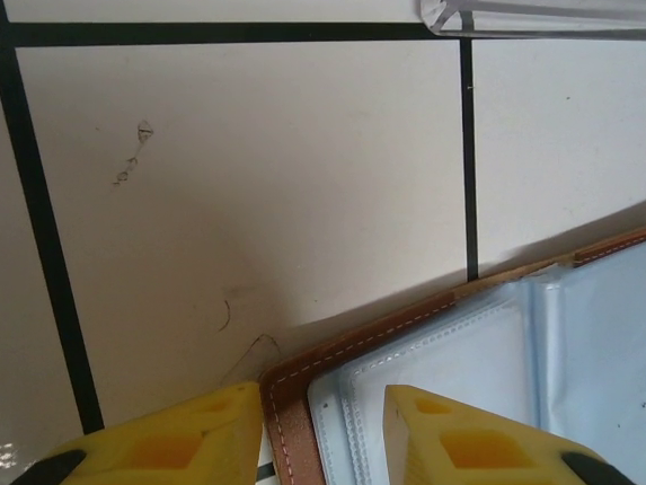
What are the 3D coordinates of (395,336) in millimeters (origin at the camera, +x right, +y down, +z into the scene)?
(18, 23, 110)

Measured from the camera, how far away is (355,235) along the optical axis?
0.354 feet

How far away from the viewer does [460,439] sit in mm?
70

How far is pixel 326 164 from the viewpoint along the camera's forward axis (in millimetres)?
102

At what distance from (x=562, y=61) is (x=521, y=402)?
9.8cm

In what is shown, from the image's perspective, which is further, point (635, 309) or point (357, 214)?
point (635, 309)

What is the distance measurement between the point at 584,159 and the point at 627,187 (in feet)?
0.08

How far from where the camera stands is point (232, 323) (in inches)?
3.89

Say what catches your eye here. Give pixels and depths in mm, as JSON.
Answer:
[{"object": "stand", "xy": [543, 5], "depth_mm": 119}, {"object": "card holder", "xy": [498, 364], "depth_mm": 121}]

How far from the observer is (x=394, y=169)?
11.0cm

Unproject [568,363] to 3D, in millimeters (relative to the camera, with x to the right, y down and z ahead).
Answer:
(74, 36, 134)

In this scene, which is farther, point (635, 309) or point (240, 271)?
point (635, 309)

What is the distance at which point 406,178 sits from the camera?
111mm

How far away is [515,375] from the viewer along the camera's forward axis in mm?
125

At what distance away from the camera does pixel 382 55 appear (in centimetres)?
10.3

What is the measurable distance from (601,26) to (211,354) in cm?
14.1

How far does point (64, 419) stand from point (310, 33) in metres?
0.09

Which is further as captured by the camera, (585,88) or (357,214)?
(585,88)
